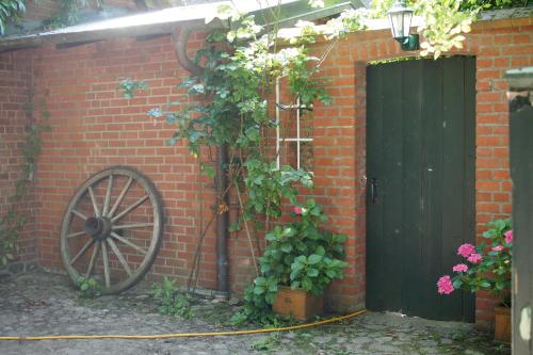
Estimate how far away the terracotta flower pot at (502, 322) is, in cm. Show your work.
Edges: (502, 306), (502, 342)
Physical size ≈ 26.8 cm
Apparent size = 342 - 306 = 36 px
Focal length ≈ 730 px
Distance = focal length · physical size / apparent size = 730 · 26.8 / 36 = 543.4 cm
